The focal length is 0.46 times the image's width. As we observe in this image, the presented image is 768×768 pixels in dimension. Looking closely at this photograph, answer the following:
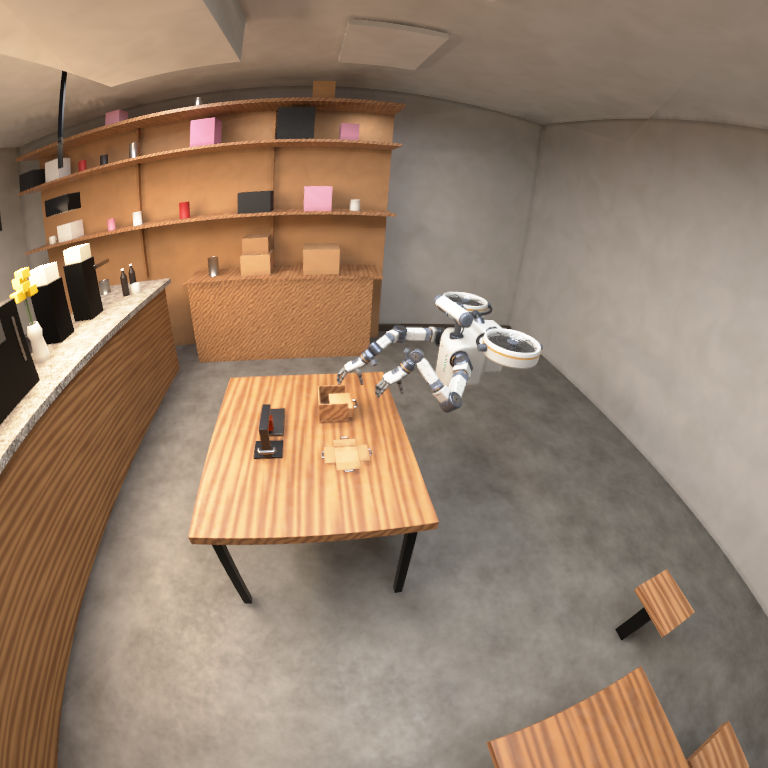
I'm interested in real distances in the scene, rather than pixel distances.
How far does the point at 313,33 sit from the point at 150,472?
358.8 cm

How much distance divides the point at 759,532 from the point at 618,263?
114.44 inches

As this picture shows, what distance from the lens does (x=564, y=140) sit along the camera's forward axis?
3401 millimetres

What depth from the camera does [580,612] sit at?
159.2 cm

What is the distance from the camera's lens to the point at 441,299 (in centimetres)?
185.0

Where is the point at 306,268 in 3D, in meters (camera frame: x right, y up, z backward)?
(-0.804, 1.198, -3.507)

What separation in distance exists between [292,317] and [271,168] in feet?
5.50

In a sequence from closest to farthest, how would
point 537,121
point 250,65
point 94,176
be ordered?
point 250,65 → point 94,176 → point 537,121

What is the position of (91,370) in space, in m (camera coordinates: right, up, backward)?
(-1.966, 0.091, -1.830)

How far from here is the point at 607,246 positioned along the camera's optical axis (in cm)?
314.4

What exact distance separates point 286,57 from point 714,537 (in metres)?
5.61

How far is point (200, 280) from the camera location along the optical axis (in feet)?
10.88

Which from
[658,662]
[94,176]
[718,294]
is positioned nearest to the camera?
[658,662]

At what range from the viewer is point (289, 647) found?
1.42 m

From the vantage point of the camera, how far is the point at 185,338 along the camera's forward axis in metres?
4.07

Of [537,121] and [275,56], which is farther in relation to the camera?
[537,121]

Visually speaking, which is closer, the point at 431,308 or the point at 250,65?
the point at 250,65

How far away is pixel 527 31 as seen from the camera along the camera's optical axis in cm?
135.4

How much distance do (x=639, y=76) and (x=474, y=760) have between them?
13.851ft

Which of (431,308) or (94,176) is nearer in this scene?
(94,176)

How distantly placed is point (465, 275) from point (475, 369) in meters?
3.34

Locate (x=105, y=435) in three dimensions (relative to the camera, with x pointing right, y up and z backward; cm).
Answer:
(-197.6, -36.5, -197.2)

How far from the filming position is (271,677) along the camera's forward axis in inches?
49.48
